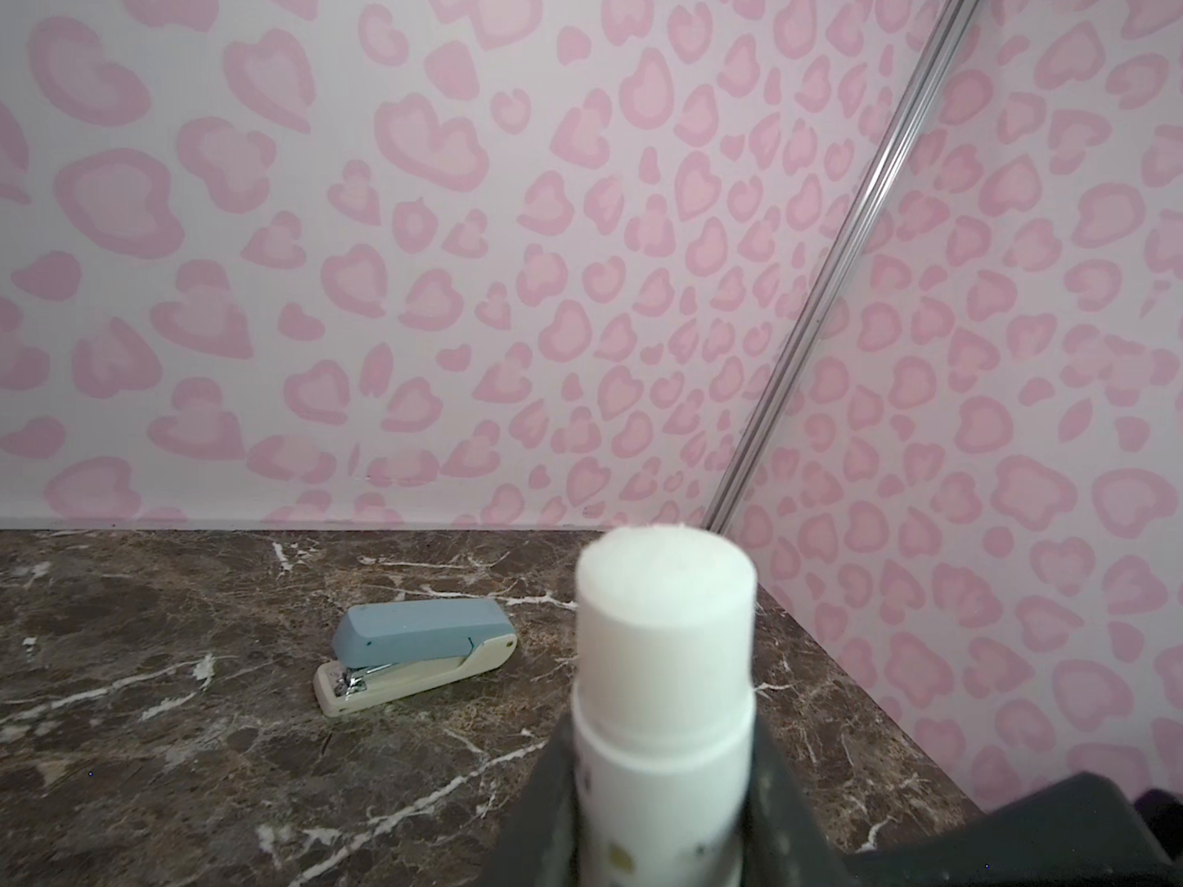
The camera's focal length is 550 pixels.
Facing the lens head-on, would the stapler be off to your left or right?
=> right
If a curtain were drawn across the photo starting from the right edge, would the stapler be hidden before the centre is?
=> no
